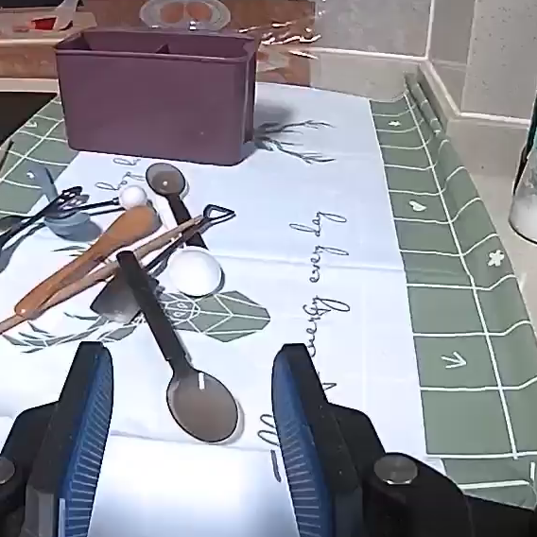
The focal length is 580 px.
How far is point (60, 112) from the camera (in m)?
0.661
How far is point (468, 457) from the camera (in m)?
0.255
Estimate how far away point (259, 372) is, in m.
0.318
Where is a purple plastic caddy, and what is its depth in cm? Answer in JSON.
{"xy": [138, 90], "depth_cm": 52.8}
